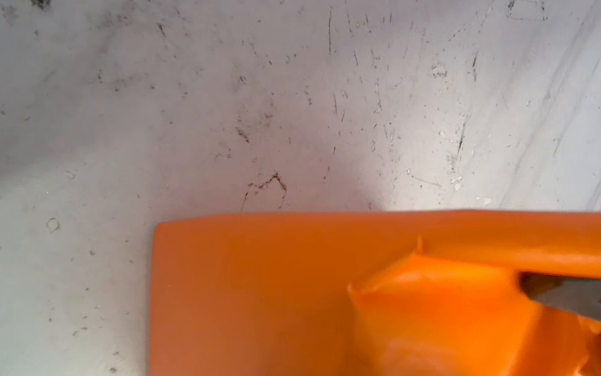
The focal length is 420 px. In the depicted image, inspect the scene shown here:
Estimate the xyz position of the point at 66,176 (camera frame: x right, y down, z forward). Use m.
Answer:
(-0.084, -0.004, 0.164)

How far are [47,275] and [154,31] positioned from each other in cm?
9.4

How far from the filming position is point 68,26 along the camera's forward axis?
0.160m

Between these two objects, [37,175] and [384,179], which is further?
[384,179]

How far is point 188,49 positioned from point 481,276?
5.67 inches

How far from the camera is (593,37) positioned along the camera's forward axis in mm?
354

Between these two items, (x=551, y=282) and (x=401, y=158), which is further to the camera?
(x=401, y=158)

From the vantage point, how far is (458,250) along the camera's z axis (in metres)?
0.077

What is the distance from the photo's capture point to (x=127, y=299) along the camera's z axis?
17.8 cm

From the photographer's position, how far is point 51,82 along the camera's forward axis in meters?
0.159

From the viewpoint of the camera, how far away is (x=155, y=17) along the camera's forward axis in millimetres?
174

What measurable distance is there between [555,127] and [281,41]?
0.840ft

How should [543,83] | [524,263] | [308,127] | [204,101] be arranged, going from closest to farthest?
[524,263] < [204,101] < [308,127] < [543,83]

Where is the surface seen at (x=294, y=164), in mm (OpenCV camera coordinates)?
(-2, -11, 211)

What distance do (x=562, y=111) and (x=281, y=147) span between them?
0.266m

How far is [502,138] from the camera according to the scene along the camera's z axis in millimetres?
296

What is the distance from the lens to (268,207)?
0.675 ft

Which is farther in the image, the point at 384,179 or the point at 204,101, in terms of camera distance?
the point at 384,179

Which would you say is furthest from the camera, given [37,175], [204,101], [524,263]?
[204,101]

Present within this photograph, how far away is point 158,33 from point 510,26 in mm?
240

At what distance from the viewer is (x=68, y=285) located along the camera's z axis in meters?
0.167

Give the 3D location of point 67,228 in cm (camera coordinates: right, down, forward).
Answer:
(-8.4, 1.4, 16.6)

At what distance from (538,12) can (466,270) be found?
300 mm
